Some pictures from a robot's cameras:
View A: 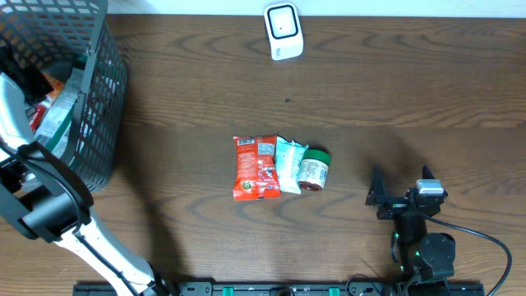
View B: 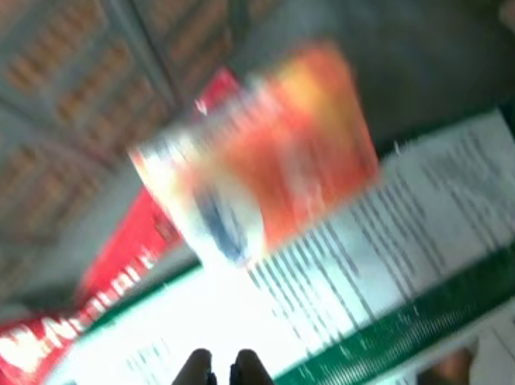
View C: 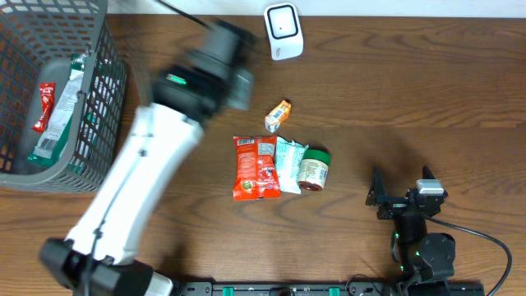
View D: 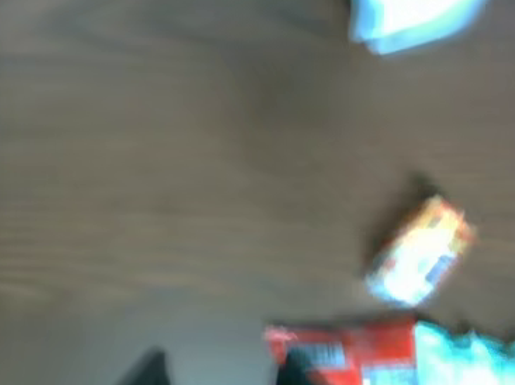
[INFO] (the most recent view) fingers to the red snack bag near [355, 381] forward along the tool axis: 15.7 centimetres
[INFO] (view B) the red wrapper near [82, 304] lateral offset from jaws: left by 5.2 centimetres
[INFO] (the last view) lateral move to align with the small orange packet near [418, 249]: right by 13.5 centimetres
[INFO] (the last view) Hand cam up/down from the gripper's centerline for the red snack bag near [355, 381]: down
